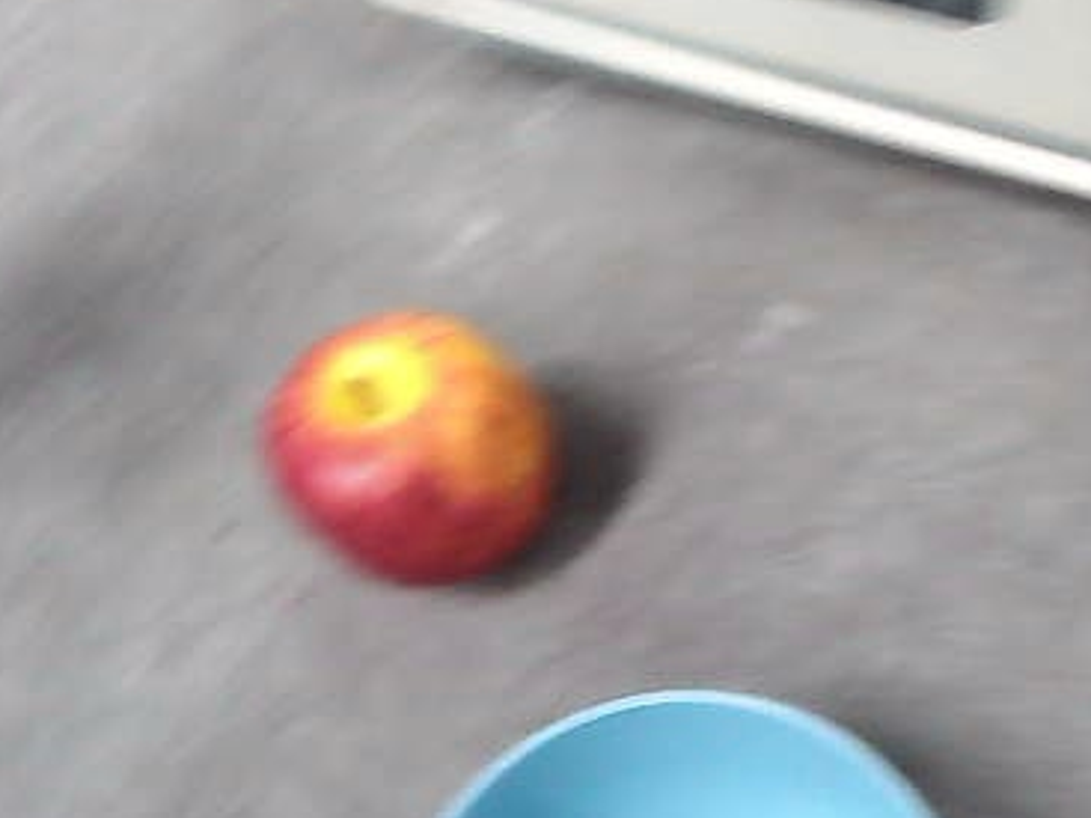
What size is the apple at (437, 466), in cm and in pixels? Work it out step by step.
Real size: about 7.9 cm
Endpoints: (301, 354), (528, 541)
Size in pixels = sqrt((528 - 301)^2 + (541 - 354)^2) = 294 px
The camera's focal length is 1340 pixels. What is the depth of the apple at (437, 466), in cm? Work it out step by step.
Distance = focal length * real size / size in pixels = 1340 * 7.9 / 294 = 36.0 cm
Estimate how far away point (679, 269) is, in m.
0.424
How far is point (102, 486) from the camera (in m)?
0.447
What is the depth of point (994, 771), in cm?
31.4
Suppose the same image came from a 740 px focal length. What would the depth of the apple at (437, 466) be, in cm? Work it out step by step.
Distance = focal length * real size / size in pixels = 740 * 7.9 / 294 = 19.9 cm
